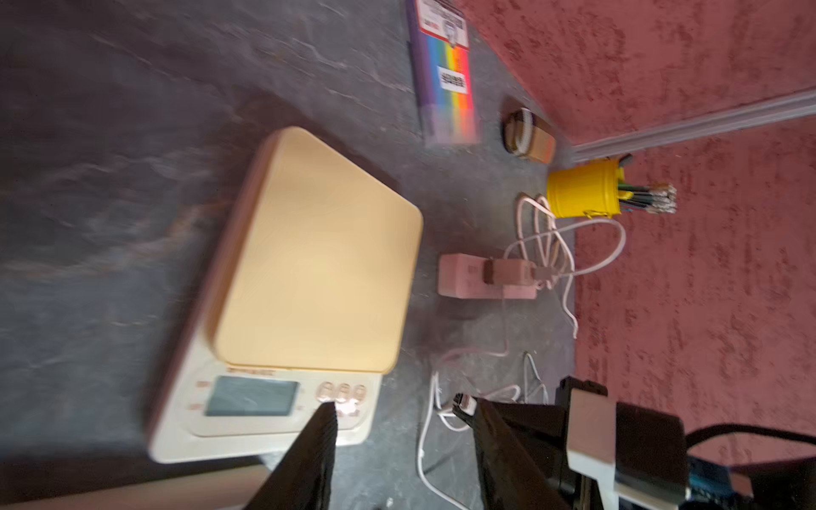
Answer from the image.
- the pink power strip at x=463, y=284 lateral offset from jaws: Right 62 millimeters
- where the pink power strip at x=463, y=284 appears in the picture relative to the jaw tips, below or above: Above
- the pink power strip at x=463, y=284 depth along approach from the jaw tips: 193 millimeters
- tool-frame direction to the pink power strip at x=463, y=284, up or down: Down
